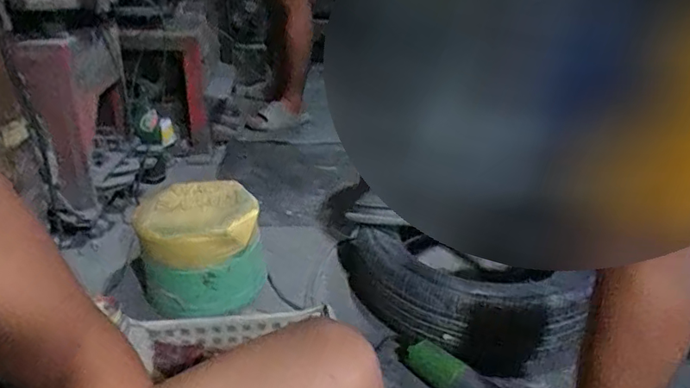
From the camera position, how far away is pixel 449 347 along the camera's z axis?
944mm

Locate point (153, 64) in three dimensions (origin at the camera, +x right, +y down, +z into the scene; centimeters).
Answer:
(-62.0, -42.1, 170.5)

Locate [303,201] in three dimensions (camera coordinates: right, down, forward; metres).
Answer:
(-0.124, 0.022, 1.553)

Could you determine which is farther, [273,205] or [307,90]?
[307,90]

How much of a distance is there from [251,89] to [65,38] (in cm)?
140.5

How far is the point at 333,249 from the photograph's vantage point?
127.6 centimetres

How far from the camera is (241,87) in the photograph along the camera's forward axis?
8.323ft

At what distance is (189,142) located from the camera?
69.31 inches

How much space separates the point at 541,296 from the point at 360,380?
0.62 meters

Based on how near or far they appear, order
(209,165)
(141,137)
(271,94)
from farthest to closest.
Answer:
(271,94) > (209,165) > (141,137)

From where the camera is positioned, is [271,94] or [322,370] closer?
[322,370]

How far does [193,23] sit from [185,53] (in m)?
0.10

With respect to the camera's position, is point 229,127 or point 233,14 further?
point 233,14

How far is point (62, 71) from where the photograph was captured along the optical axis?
1.13 meters

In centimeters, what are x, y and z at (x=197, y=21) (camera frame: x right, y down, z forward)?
(-45.8, -53.8, 163.5)

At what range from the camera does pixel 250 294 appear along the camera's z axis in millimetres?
1064

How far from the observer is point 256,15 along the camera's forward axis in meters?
2.38

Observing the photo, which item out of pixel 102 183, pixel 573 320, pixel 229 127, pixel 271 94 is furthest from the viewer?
pixel 271 94

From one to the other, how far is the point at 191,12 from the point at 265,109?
28.92 inches

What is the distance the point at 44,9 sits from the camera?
1079mm

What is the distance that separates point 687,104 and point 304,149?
1612 mm

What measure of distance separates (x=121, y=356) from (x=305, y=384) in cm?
14.0

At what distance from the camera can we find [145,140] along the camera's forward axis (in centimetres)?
147.1
